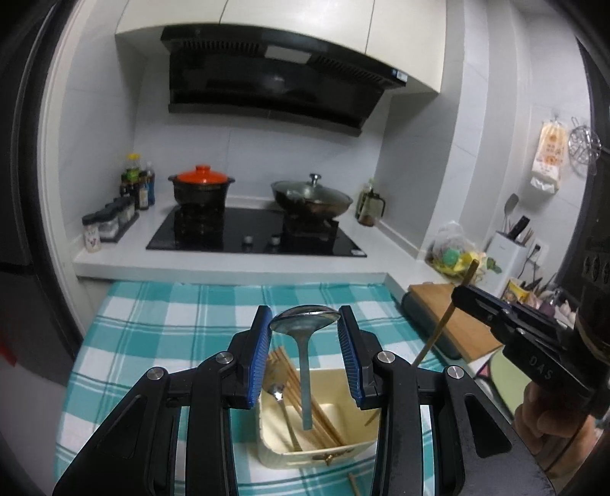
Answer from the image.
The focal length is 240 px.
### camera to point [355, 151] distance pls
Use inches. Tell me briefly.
The camera sees point [355, 151] at a depth of 44.3 inches.

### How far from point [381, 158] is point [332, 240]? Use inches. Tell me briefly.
Measured point to point, point [332, 240] and point [381, 158] are 23.6 inches apart.

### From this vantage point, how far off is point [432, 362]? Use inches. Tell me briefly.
Point [432, 362] sits 19.3 inches from the camera.

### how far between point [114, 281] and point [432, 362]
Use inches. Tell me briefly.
The vector from point [114, 281] to point [432, 362] has a length of 35.4 inches.

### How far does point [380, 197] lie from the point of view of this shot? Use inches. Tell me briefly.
Point [380, 197] lies at roughly 44.3 inches from the camera.

